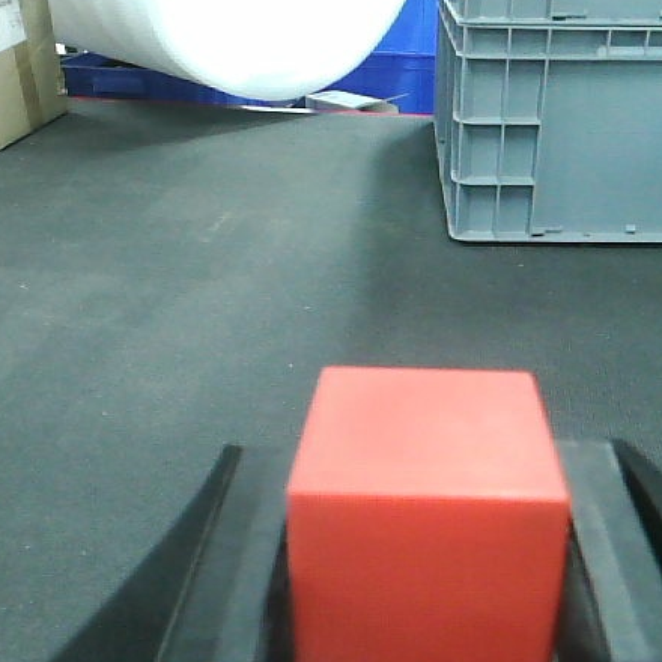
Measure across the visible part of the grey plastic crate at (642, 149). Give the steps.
Physical span ≈ 22.0 cm
Endpoints: (635, 241), (652, 28)
Apparent span = √((652 - 635)² + (241 - 28)²) = 214 px
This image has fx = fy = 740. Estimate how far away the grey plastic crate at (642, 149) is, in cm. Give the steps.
Distance = focal length · physical span / apparent span = 740 · 22.0 / 214 = 76.1 cm
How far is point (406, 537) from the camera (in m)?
0.09
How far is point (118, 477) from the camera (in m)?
0.48
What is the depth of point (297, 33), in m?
1.24
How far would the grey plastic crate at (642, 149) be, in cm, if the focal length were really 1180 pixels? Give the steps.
Distance = focal length · physical span / apparent span = 1180 · 22.0 / 214 = 121.3 cm
